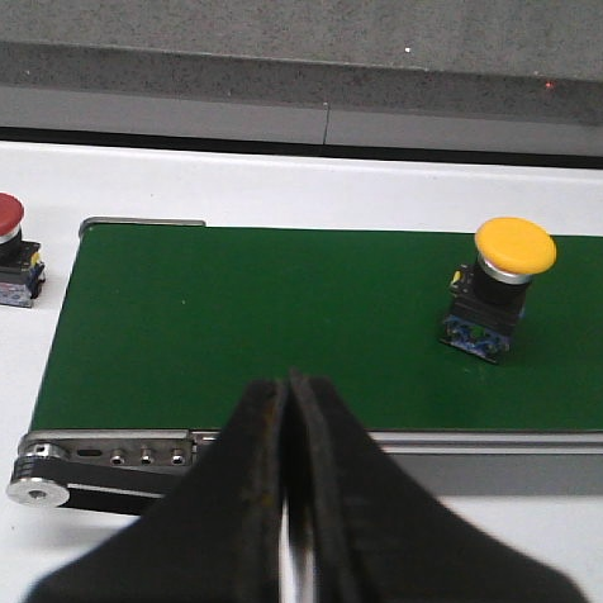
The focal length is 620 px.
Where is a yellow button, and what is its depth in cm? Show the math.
Location: (514, 243)
Edge pixels: (476, 246), (555, 246)
Size in the image = 555 − 476 = 79 px
Physical size ≈ 3.8 cm
Depth = focal length × physical size ÷ size in the image = 620 × 3.8 ÷ 79 = 29.8 cm
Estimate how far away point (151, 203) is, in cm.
52.1
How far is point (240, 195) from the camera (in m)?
0.537
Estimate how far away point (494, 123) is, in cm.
56.8
